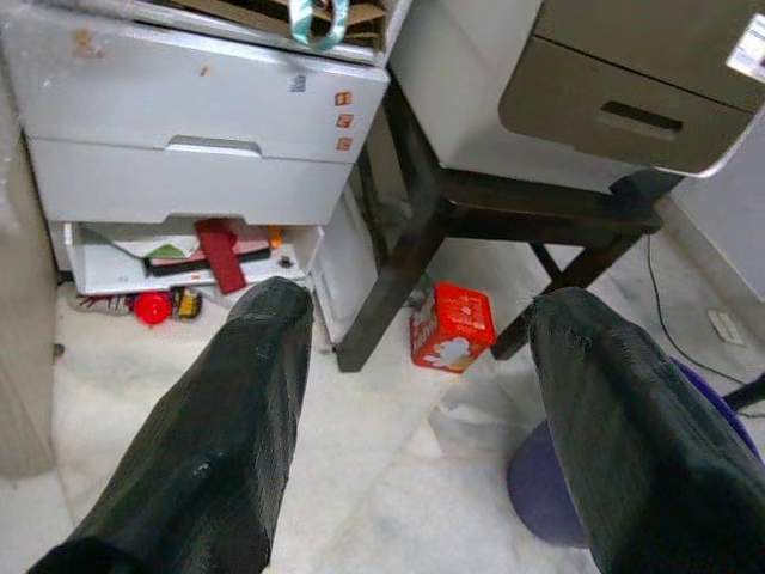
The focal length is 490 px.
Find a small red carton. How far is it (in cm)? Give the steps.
Position in the image: (452, 325)
Endpoints: (410, 319), (495, 337)
Size in pixels = √((495 - 410)² + (337 - 319)²) = 87 px
True size ≈ 16.6 cm
Depth = focal length · true size / size in pixels = 490 · 16.6 / 87 = 93.5 cm
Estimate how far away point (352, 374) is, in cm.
87.6
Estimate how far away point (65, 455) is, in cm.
64.7
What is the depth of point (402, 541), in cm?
74.7
